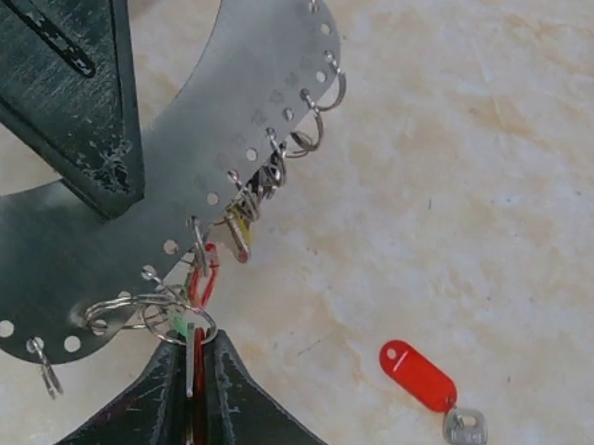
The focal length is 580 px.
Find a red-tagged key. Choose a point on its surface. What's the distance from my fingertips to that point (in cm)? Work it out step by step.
Where the fingertips would meet: pixel (198, 341), depth: about 14.9 cm
Red-tagged key: pixel (407, 367), depth: about 31.7 cm
Forward = object depth - fingertip depth = 31.7 - 14.9 = 16.8 cm
Right of the fingertips: about 11.1 cm
Down from the fingertips: about 3.8 cm
Total distance = sqrt(forward^2 + right^2 + down^2) = sqrt(16.8^2 + 11.1^2 + 3.8^2) = 20.5 cm
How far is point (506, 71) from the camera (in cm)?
40.5
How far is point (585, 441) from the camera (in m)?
0.32
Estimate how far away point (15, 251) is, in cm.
14.9
